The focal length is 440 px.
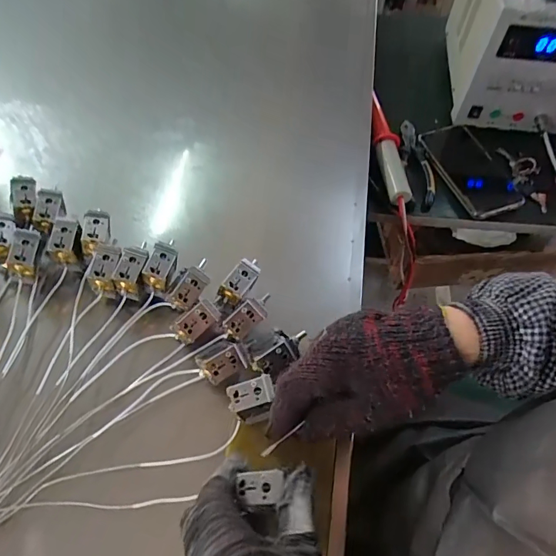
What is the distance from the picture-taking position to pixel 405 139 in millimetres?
659

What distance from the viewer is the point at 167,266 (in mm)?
433

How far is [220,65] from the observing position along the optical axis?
63.5 cm

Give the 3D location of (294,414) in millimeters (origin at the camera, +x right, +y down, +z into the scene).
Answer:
(12, 104, 335)

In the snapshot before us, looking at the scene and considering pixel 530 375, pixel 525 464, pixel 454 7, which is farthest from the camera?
pixel 454 7

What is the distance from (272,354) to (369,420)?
0.359ft

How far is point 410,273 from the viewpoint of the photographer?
0.693 metres

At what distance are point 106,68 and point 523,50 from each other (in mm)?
575

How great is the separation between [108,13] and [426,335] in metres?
0.585

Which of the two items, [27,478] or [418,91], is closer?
[27,478]

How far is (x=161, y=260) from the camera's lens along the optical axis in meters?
0.429

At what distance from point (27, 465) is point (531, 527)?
0.380 m

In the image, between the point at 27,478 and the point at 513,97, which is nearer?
the point at 27,478

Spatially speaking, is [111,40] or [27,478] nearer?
[27,478]

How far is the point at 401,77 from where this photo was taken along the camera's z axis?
92.3 centimetres

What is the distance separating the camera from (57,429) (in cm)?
40.5

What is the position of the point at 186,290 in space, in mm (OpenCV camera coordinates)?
(-87, 11, 416)

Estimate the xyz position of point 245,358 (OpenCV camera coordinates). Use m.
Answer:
(-0.029, 0.072, 0.392)

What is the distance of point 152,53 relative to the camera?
613 mm

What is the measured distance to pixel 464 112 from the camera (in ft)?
2.152

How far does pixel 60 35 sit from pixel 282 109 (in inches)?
13.28

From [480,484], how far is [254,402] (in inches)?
6.77

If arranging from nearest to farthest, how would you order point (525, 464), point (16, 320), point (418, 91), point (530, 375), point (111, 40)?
point (525, 464) < point (530, 375) < point (16, 320) < point (111, 40) < point (418, 91)
